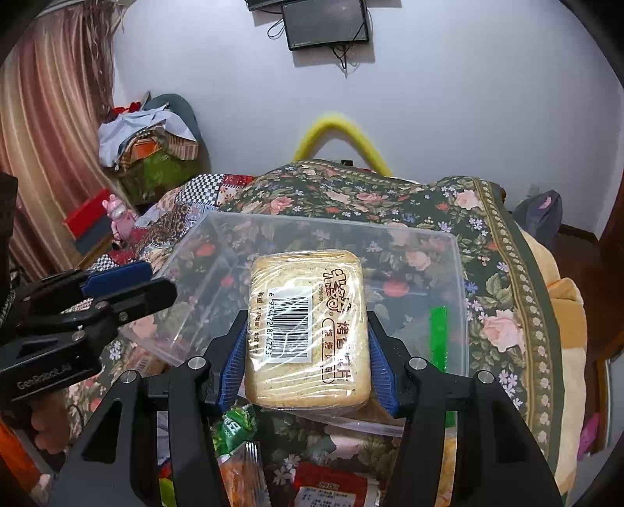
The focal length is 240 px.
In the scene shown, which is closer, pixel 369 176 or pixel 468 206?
pixel 468 206

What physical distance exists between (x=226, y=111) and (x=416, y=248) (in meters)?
1.496

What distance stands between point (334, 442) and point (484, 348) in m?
0.162

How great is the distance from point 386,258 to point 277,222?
108 mm

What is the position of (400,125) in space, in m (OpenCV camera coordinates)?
(0.493, -0.688, 1.038)

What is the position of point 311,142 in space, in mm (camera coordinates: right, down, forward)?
(37, -659, 1259)

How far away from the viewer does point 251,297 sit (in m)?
0.109

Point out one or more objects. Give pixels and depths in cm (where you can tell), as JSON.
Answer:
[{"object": "green pea pack", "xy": [233, 429], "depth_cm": 12.6}, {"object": "clear plastic bin", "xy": [460, 288]}, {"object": "green stick snack", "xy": [438, 335], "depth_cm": 13.1}, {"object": "red pack", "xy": [332, 487]}]

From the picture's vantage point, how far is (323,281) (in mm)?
107

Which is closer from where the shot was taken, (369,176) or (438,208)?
(438,208)

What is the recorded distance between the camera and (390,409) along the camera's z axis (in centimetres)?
6.4

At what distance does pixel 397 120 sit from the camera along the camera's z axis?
1025 mm

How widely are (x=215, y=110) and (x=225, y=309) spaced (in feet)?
4.879

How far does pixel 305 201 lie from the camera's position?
1.281 feet

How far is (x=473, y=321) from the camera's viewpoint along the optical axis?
0.200 metres

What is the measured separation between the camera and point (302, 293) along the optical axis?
10.5 cm

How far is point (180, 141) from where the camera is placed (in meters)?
1.218

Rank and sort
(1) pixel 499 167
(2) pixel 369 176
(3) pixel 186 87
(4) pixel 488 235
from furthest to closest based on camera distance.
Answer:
(3) pixel 186 87, (1) pixel 499 167, (2) pixel 369 176, (4) pixel 488 235
